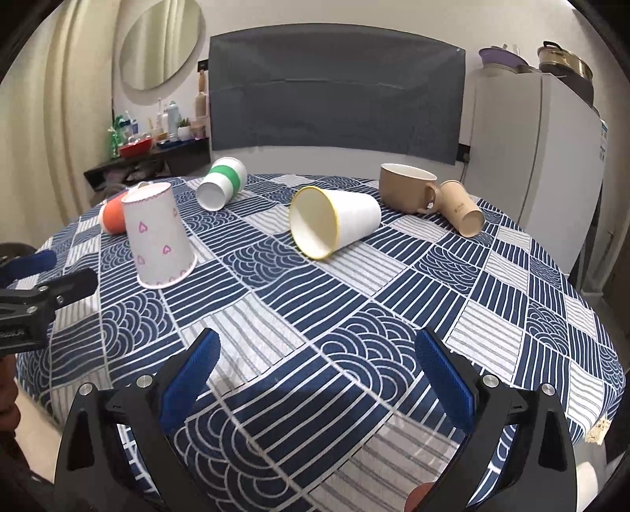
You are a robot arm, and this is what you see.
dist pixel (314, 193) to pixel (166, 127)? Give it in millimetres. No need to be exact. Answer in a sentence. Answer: The straight-line distance between pixel (314, 193) and pixel (166, 127) is 1170 mm.
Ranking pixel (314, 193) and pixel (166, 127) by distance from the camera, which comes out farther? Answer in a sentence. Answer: Between pixel (314, 193) and pixel (166, 127), the one lying at greater depth is pixel (166, 127).
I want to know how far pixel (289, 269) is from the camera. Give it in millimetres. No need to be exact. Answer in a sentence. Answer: From the lens, pixel (289, 269) is about 236 mm away.
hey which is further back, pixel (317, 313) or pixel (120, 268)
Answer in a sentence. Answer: Comparing pixel (120, 268) and pixel (317, 313), the more distant object is pixel (120, 268).
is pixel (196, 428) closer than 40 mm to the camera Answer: No.
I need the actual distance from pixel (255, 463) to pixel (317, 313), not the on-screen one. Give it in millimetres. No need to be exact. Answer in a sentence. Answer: As the crow flies, pixel (255, 463) to pixel (317, 313) is 125 mm.
